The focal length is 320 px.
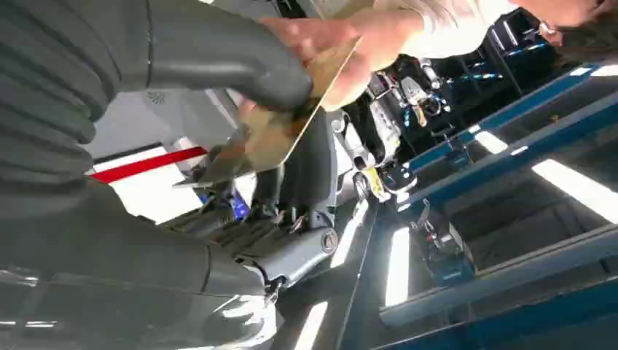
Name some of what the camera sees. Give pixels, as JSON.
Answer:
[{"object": "card", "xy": [281, 127]}]

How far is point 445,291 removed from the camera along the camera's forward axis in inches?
85.75

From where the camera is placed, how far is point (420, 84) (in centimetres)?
400.9

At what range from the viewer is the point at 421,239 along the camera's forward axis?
2293 millimetres

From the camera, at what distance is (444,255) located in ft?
7.108

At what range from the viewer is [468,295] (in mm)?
2153

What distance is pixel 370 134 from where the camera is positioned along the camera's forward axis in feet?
6.733

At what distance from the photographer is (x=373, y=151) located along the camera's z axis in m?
2.070
